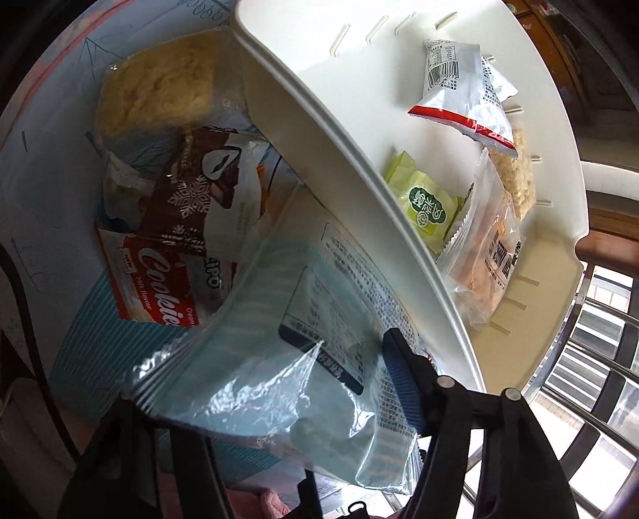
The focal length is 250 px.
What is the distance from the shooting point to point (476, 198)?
123 millimetres

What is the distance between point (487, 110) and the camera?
0.107 m

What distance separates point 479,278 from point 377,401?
10.4cm

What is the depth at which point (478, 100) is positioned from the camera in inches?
4.02

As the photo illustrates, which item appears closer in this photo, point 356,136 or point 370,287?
point 370,287

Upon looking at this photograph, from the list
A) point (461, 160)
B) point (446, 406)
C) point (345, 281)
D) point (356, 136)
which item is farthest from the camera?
point (461, 160)

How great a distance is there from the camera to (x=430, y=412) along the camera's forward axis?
6.7cm

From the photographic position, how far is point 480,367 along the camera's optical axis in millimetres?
185

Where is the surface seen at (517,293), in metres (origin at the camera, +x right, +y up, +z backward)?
(0.218, -0.024, -0.203)

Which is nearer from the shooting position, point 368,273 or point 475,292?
point 368,273

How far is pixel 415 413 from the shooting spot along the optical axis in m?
0.073

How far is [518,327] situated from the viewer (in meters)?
0.181

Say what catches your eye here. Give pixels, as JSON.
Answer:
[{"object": "white bin", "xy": [343, 159]}, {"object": "pale blue cracker bag", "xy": [287, 359]}]

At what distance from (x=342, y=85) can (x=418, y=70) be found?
2.84 inches

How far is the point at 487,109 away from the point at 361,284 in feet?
0.475

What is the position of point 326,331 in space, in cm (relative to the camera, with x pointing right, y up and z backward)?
(0.3, -2.2, -8.8)

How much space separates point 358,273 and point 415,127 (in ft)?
0.376

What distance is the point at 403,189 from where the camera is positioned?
131 millimetres
